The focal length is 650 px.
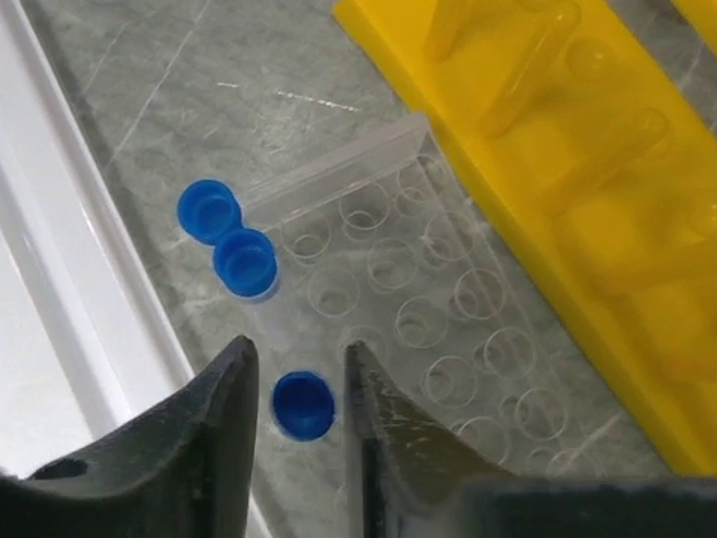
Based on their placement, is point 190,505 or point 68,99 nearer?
point 190,505

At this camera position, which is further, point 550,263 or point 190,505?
point 550,263

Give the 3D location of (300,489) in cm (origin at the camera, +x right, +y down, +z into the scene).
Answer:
(-1.9, 7.1, 20.5)

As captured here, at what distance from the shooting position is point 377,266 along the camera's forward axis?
0.220 meters

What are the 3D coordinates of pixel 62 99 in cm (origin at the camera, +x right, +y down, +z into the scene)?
(-10.1, -5.8, 21.6)

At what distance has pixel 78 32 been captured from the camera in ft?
0.756

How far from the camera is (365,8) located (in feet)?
0.724

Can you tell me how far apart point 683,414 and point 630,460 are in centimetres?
2.4

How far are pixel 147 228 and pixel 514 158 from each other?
0.125 m

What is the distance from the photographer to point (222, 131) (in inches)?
8.92

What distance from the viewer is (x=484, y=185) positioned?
8.51 inches

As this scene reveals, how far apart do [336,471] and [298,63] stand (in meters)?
0.142

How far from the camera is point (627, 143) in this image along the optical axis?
20.5 cm

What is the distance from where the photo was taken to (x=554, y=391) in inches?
8.55

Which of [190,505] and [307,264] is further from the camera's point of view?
[307,264]

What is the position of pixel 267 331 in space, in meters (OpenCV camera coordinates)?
(-0.031, 0.021, 0.214)

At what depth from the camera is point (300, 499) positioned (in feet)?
0.672

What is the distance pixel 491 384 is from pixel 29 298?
0.499ft

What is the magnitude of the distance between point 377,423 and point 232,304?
127 mm

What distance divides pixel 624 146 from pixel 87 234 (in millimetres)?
172

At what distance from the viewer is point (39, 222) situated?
204mm
